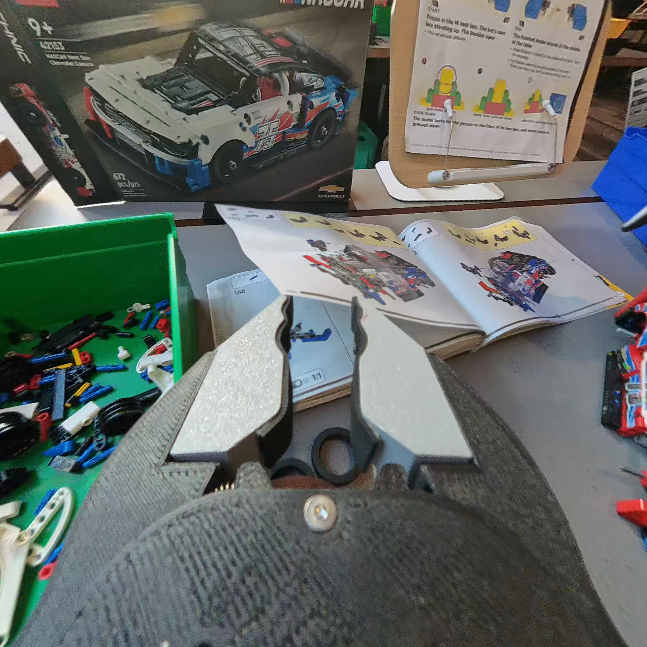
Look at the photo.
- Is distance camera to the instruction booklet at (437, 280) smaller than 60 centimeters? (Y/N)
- Y
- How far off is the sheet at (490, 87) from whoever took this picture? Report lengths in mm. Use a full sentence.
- Along the camera's viewing axis, the sheet at (490, 87) is 380 millimeters out.
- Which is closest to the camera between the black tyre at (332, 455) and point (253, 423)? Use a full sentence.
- In this photo, of the black tyre at (332, 455) and point (253, 423), the one closer to the camera is point (253, 423).
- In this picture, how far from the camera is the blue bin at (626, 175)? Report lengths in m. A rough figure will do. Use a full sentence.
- The z-distance from the camera to the blue bin at (626, 175) is 0.48 meters.
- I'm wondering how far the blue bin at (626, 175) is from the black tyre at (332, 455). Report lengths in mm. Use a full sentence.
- The 3D distance between the black tyre at (332, 455) and the blue bin at (626, 175) comes to 693 millimeters.
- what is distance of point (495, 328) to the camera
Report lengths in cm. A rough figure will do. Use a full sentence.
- The distance from the camera to point (495, 328) is 28 centimeters.
